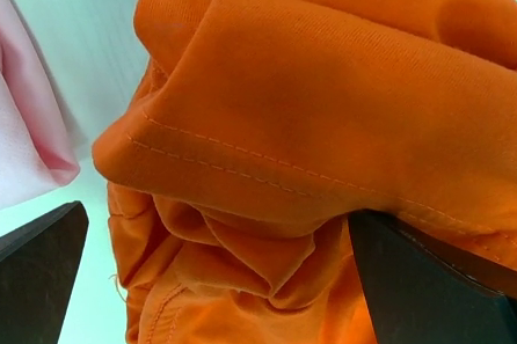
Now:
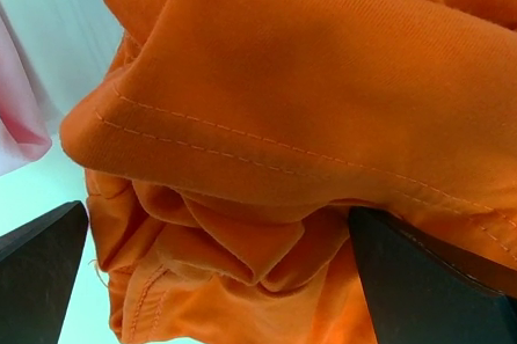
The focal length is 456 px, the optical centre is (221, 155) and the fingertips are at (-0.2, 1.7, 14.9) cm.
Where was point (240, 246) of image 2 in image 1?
[257, 261]
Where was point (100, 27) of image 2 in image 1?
[126, 62]
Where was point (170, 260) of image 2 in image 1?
[190, 280]
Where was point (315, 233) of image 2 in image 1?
[324, 252]
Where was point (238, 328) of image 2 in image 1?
out of view
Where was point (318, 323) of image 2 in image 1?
[325, 342]
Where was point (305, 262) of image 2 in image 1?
[310, 281]
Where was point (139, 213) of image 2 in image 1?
[159, 233]
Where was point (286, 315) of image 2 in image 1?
[292, 333]
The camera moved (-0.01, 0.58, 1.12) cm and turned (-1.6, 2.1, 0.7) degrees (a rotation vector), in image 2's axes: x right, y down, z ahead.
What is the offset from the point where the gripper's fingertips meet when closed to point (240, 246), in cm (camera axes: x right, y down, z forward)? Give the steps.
Same point in image 1: (257, 261)
Lens distortion: small
Without the rotation = (257, 261) rotated by (1.6, -2.1, -0.7) degrees = (241, 247)
Shift in x = 241 − 240 = 1 px, too small to triangulate
Depth by eye ≈ 12.1 cm
Right of the camera = (x − centre x) × depth ÷ focal length = (240 − 221) × 12.1 ÷ 456 = 0.5 cm
Down from the camera = (y − centre y) × depth ÷ focal length = (246 − 155) × 12.1 ÷ 456 = 2.4 cm
Offset = (right, down, depth) − fingertips = (0.5, 2.4, 12.1) − (-0.2, 1.7, 14.9) = (0.7, 0.7, -2.8) cm
If I closed now, would that point be between the fingertips? maybe
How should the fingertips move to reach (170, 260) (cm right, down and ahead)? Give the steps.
Same point in image 1: (190, 280)
Lens distortion: small
Without the rotation = (190, 280) rotated by (1.6, -2.1, -0.7) degrees = (175, 267)
Shift in y = 267 − 260 = 7 px, too small to triangulate
Depth by eye ≈ 13.4 cm
Right of the camera = (x − centre x) × depth ÷ focal length = (170 − 221) × 13.4 ÷ 456 = -1.5 cm
Down from the camera = (y − centre y) × depth ÷ focal length = (260 − 155) × 13.4 ÷ 456 = 3.1 cm
Offset = (right, down, depth) − fingertips = (-1.5, 3.1, 13.4) − (-0.2, 1.7, 14.9) = (-1.3, 1.4, -1.5) cm
If I closed now, would that point be between the fingertips? yes
